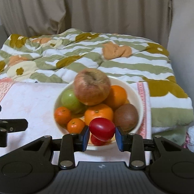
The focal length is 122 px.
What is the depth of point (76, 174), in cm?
4.9
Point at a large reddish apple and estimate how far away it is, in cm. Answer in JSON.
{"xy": [92, 86], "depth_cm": 20.0}
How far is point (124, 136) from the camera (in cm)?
10.4
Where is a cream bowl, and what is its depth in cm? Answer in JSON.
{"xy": [138, 99], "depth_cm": 26.6}
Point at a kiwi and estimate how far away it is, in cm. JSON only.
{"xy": [125, 117], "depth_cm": 21.7}
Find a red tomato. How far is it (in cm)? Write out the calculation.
Pixel: (102, 130)
Endpoints: (97, 139), (105, 118)
Apparent span = √((105 - 97)² + (139 - 118)²) = 22 px
Actual span ≈ 2.6 cm
Distance = focal length × actual span / apparent span = 122 × 2.6 / 22 = 14.4 cm
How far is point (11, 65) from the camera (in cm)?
76.4
